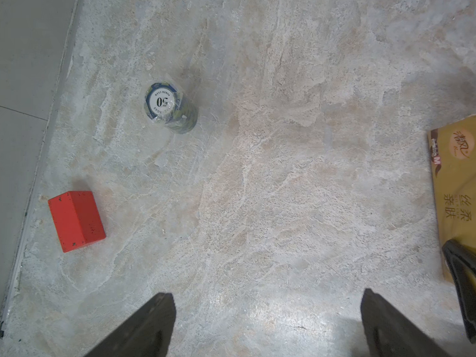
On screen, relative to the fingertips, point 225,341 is lower.
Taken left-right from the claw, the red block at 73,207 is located 21 cm left.
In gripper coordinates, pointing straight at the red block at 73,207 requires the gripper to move down.
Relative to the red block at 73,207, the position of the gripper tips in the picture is lower.
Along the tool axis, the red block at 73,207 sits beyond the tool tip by 13 cm.
